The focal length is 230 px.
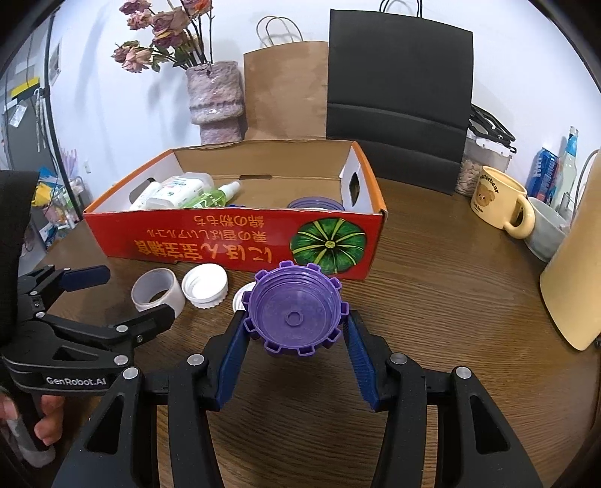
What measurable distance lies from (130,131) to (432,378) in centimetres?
107.8

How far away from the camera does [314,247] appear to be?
0.177 meters

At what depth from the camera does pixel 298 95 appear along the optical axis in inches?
14.89

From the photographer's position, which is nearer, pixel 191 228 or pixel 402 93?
pixel 191 228

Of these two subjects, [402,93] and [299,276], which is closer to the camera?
[299,276]

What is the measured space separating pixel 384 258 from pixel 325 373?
132mm

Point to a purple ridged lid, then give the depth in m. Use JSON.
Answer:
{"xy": [295, 314], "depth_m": 0.115}

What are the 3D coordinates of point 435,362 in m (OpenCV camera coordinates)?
(0.102, 0.080, 0.134)

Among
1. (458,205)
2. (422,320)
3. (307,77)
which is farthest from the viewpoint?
(307,77)

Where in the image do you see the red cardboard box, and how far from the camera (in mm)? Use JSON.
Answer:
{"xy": [233, 240], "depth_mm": 182}

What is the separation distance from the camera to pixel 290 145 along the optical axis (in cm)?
33.2

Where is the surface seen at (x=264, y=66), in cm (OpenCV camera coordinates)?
(-7.1, -40.2, 36.9)

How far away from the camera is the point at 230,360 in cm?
7.8

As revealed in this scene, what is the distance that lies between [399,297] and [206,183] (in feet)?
0.875

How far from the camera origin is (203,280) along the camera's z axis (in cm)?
18.1

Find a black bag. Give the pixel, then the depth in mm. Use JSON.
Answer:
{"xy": [398, 101], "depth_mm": 292}

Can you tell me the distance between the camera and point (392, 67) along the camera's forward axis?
0.258 metres

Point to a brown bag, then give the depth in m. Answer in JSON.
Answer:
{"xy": [286, 90], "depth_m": 0.381}

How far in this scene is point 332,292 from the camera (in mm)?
117

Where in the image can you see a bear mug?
(500,203)

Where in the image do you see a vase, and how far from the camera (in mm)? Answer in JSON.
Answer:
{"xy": [216, 101], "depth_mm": 395}

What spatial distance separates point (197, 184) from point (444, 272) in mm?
310

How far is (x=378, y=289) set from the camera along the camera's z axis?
0.191m
